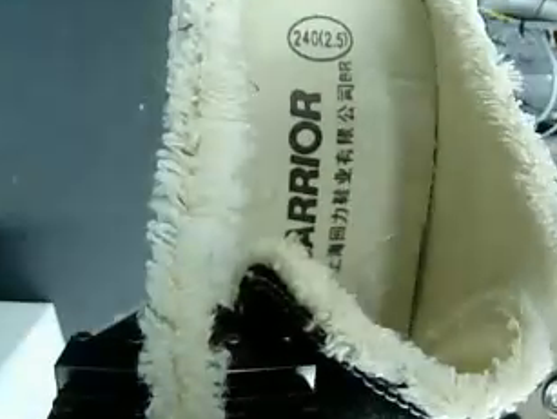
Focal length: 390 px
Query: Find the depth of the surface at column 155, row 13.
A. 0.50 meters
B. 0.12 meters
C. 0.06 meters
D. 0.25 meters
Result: D. 0.25 meters
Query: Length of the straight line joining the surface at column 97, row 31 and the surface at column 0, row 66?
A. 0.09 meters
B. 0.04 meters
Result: A. 0.09 meters
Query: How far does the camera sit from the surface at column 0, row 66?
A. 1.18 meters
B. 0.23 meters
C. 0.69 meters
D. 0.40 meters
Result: B. 0.23 meters
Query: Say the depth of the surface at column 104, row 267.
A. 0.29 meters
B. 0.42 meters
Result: A. 0.29 meters
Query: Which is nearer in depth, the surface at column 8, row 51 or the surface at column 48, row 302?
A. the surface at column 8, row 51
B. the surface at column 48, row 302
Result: A. the surface at column 8, row 51
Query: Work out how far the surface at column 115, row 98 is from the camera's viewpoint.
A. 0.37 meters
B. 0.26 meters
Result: B. 0.26 meters
